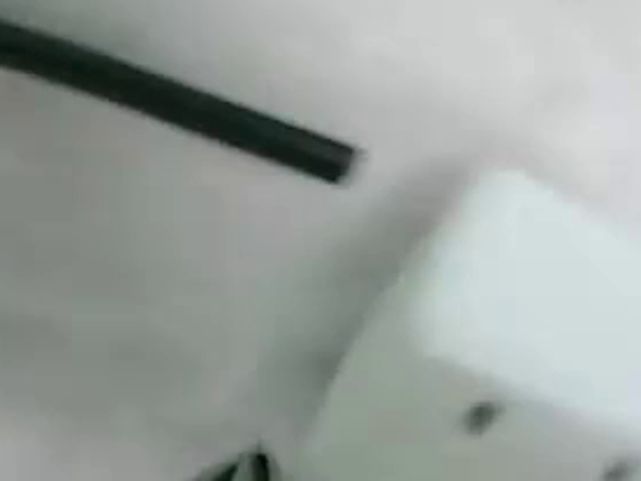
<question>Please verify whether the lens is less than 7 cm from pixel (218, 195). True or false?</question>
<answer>false</answer>
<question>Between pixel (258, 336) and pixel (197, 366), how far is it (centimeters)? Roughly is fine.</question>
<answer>1 cm</answer>
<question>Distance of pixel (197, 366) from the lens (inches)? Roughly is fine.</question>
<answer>5 in</answer>
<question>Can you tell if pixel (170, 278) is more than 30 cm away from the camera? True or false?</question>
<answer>false</answer>
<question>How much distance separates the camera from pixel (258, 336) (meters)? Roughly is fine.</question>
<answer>0.13 m</answer>
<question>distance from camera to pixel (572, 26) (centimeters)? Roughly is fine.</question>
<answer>10 cm</answer>
